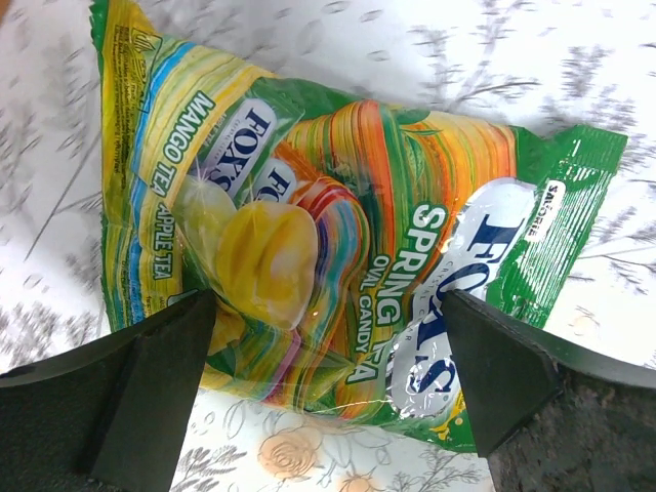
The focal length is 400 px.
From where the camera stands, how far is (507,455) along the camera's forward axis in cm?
9.8

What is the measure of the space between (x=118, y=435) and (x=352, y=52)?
131 millimetres

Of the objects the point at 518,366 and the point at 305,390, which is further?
the point at 305,390

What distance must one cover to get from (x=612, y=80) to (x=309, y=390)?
0.152m

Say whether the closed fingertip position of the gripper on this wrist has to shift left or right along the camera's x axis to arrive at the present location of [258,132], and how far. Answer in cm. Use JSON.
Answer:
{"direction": "left", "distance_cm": 2.1}

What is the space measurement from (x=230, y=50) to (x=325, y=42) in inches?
1.30

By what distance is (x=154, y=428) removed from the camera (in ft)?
0.325

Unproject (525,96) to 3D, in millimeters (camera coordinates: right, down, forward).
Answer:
(69, -55, 141)

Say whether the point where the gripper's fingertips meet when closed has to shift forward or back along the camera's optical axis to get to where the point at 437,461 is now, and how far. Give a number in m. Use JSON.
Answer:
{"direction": "forward", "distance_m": 0.037}

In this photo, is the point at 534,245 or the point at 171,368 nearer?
the point at 171,368

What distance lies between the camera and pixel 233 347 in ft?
0.459

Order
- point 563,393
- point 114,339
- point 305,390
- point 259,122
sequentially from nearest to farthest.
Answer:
point 563,393 < point 114,339 < point 259,122 < point 305,390

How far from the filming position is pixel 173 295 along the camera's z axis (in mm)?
137

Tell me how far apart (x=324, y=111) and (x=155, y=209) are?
0.062m

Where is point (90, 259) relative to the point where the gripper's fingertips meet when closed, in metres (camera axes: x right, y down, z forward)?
(-0.096, -0.015, 0.011)

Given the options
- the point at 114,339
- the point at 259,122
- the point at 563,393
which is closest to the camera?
the point at 563,393

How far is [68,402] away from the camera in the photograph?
0.222 ft

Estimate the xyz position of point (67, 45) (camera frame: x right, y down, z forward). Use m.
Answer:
(-0.092, -0.072, 0.138)

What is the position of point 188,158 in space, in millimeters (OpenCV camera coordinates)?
(-44, -28, 122)

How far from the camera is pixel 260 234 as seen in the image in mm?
122

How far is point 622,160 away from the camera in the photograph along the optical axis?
0.147 metres

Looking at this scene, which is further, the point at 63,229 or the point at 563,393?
the point at 63,229

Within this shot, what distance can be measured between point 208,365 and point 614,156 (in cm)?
16.1

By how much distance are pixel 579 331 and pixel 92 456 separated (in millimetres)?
175

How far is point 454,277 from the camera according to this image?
0.135 metres

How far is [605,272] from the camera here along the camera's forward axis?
15.9cm

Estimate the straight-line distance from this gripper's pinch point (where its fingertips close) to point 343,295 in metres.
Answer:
0.020
